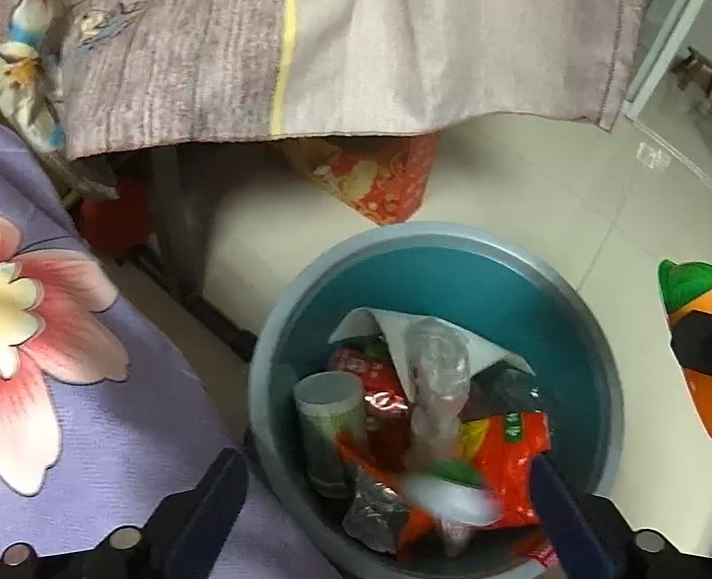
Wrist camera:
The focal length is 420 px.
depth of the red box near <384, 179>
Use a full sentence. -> From where the picture was taken, the red box near <384, 179> is about 0.717 m away.
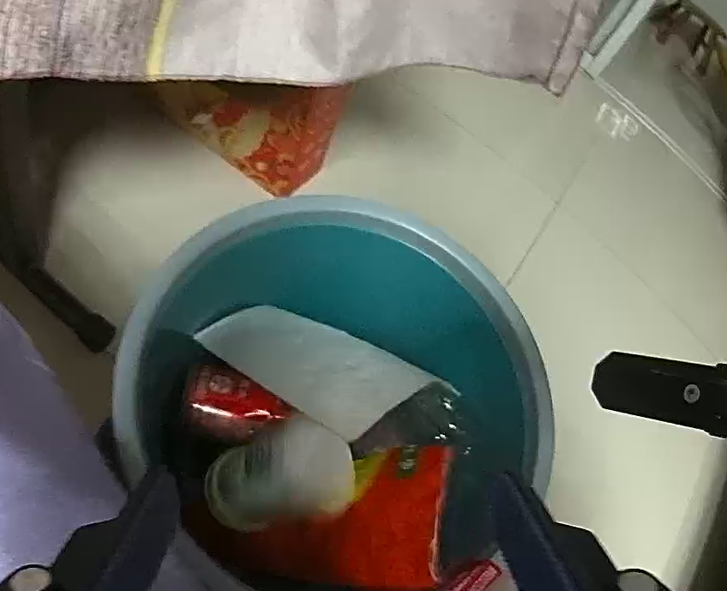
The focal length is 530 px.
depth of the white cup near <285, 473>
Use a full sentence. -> From where the picture was taken, the white cup near <285, 473> is about 0.255 m away.
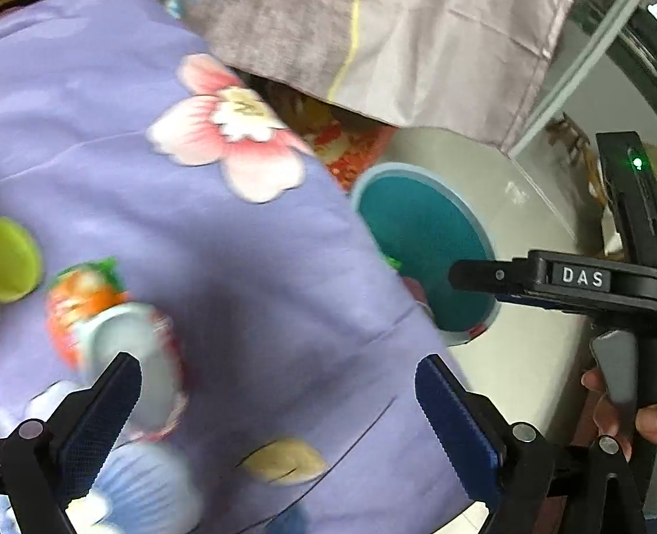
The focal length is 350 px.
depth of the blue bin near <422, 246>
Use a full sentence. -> From where the picture was taken, the blue bin near <422, 246> is about 0.529 m away.
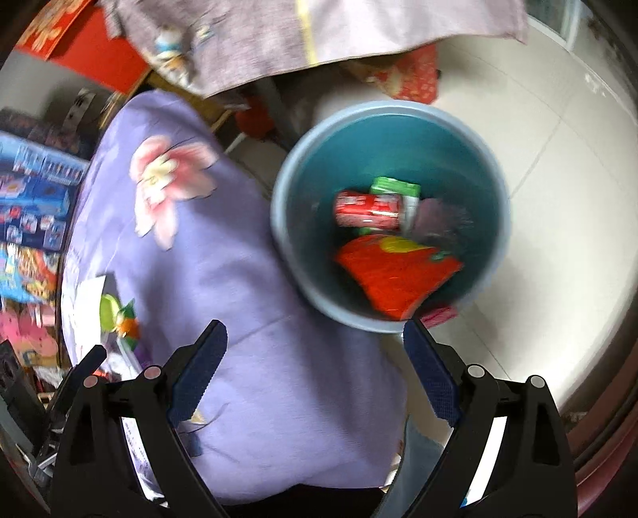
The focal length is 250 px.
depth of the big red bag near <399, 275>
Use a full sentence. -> From where the picture was taken, the big red bag near <399, 275> is about 0.201 m away.
